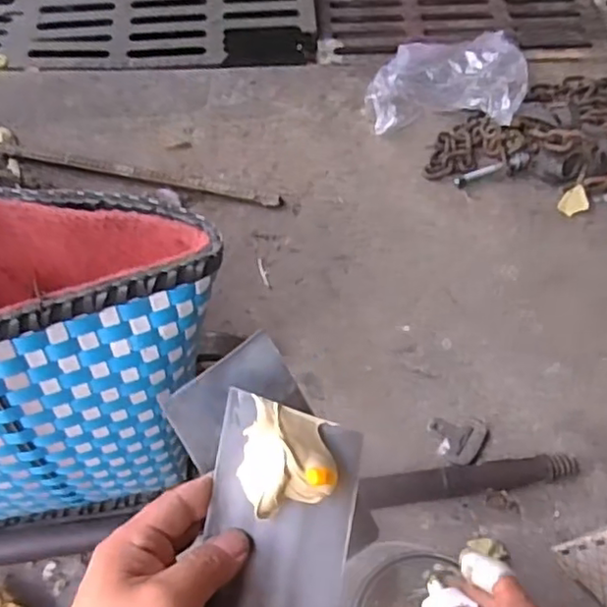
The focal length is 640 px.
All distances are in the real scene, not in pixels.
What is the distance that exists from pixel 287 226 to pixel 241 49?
1.669 feet

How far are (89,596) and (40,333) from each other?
0.356 metres

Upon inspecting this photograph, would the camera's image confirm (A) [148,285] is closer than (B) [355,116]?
Yes

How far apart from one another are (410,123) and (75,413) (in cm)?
86.6

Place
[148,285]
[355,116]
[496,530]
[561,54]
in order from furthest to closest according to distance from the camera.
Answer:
[561,54]
[355,116]
[496,530]
[148,285]

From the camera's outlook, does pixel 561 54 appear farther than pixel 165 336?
Yes

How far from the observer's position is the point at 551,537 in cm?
78.0

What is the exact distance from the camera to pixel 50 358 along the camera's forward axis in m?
0.588

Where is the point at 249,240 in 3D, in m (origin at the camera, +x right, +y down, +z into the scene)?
(-0.085, -0.092, 1.086)

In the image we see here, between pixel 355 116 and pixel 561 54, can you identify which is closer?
pixel 355 116

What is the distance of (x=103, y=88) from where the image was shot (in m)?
1.334

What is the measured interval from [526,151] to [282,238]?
18.19 inches

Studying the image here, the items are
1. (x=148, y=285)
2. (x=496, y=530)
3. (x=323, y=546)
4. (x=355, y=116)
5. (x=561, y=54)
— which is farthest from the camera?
(x=561, y=54)

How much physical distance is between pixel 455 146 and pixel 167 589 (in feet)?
3.472

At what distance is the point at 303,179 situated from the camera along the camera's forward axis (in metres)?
1.170

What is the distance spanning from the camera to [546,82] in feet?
4.319

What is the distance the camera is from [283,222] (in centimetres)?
111.7

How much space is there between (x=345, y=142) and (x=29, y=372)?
31.31 inches

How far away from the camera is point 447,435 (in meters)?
0.870

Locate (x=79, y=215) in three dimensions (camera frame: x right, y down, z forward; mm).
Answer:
(-208, -74, 636)

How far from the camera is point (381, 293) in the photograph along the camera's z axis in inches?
40.54

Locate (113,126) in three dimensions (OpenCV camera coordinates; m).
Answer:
(-0.344, -0.306, 1.271)

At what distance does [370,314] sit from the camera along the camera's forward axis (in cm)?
100.5
